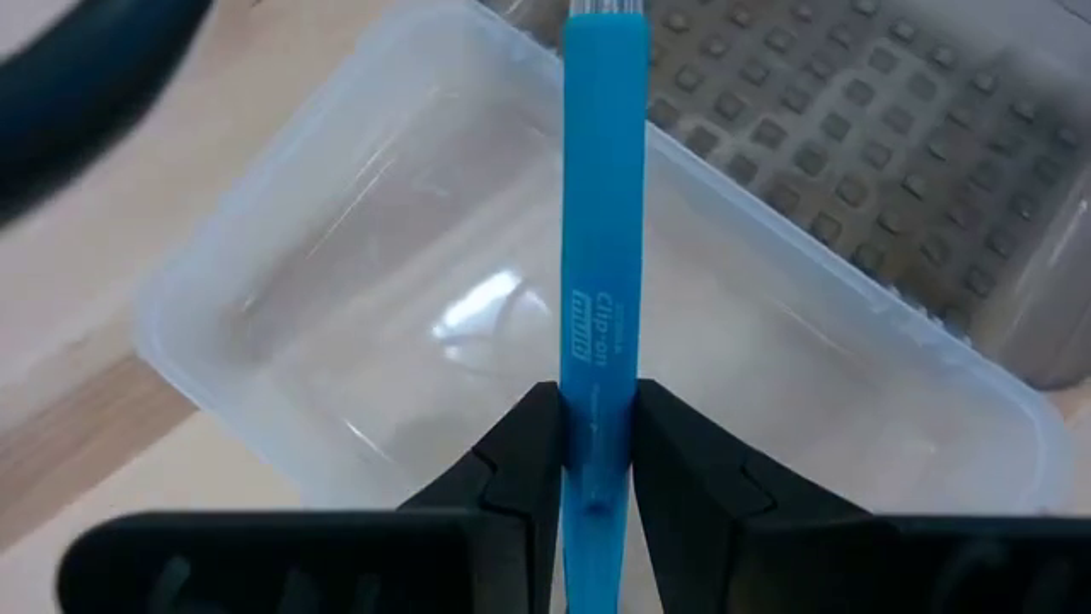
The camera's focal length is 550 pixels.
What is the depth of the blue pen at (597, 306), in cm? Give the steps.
Real size ≈ 1.2 cm
Opposite edges: (563, 306), (638, 307)
Size in pixels = √((638 − 563)² + (307 − 306)²) = 75 px
Depth = focal length × real size / size in pixels = 550 × 1.2 / 75 = 8.8 cm
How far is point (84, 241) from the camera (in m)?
0.181
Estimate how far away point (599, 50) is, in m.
0.078
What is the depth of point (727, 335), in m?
0.181
